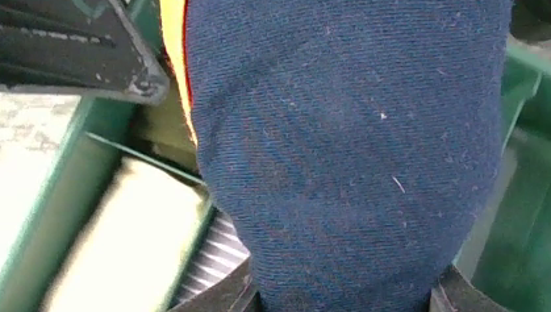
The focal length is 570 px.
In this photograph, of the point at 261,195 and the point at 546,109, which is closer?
the point at 261,195

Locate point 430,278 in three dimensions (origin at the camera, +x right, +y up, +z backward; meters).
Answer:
(0.028, -0.022, -0.100)

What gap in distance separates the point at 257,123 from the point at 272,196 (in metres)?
0.013

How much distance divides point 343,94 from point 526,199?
0.924 ft

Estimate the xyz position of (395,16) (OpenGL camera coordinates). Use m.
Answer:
(0.020, 0.023, -0.093)

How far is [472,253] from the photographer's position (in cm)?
32.9

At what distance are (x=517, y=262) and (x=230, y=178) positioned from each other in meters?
0.279

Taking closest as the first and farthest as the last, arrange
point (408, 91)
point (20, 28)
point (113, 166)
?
point (408, 91), point (20, 28), point (113, 166)

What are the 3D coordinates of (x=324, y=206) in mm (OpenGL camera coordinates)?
(8, -8, -96)

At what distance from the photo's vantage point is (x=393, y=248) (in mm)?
96

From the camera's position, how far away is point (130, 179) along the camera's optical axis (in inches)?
11.18

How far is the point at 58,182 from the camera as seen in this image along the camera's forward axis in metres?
0.258

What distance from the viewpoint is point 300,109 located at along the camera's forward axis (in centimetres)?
9.5

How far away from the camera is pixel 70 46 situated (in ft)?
0.773

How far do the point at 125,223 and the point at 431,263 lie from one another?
20.7 centimetres

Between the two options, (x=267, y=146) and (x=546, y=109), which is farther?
(x=546, y=109)

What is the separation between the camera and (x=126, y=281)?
0.281 m

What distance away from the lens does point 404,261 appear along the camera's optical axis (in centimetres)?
9.7

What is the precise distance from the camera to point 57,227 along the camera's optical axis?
0.871 ft

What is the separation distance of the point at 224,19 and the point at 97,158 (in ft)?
0.632

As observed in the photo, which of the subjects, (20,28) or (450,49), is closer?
(450,49)

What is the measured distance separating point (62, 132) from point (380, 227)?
0.927 feet

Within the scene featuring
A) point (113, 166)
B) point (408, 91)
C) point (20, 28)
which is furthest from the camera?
point (113, 166)
